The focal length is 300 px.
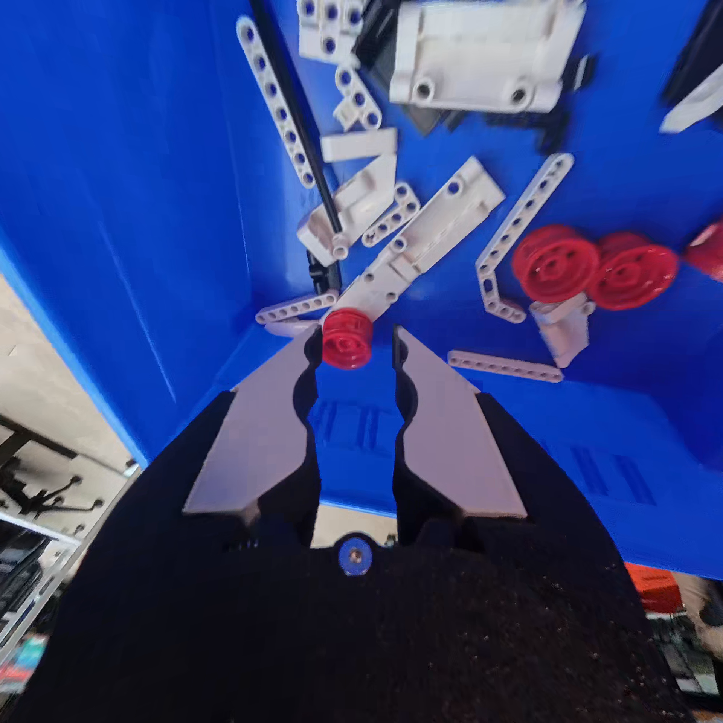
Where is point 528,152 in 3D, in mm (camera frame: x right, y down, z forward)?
(69, -86, 125)

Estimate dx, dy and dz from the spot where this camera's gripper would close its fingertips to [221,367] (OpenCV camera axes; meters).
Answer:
(-0.079, 0.018, 0.018)

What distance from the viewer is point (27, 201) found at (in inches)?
2.88

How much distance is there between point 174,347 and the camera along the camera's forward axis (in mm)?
132

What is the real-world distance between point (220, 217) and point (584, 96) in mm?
155

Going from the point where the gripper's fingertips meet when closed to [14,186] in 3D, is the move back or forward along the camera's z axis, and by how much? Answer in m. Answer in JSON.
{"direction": "back", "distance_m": 0.082}

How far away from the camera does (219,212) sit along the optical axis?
140 millimetres

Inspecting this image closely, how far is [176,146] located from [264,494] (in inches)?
4.91

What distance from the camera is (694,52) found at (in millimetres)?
98

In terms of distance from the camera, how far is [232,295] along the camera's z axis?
0.544 feet

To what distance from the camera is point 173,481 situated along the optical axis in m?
0.068

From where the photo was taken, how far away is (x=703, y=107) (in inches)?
3.98

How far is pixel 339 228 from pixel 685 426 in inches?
8.75

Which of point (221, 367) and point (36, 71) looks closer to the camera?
point (36, 71)

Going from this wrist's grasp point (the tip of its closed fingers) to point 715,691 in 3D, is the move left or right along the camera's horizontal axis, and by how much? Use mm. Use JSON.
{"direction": "right", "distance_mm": 2812}

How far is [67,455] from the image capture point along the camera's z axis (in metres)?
1.865

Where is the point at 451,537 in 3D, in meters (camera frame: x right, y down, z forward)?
(0.017, 0.034, 0.058)

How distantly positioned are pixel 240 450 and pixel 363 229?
0.391ft

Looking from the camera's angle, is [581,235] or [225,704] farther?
[581,235]

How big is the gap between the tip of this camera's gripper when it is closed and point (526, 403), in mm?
112

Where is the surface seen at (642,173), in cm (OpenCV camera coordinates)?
(11.5, -7.7, 12.5)

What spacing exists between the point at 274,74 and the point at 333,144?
0.031 m

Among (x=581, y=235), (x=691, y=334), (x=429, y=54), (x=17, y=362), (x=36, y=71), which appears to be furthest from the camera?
(x=17, y=362)

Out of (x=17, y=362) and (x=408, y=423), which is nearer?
(x=408, y=423)

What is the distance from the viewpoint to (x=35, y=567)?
2.587 m

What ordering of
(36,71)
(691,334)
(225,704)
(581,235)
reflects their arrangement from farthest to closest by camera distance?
(691,334) → (581,235) → (36,71) → (225,704)

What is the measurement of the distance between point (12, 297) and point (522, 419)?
170.8 cm
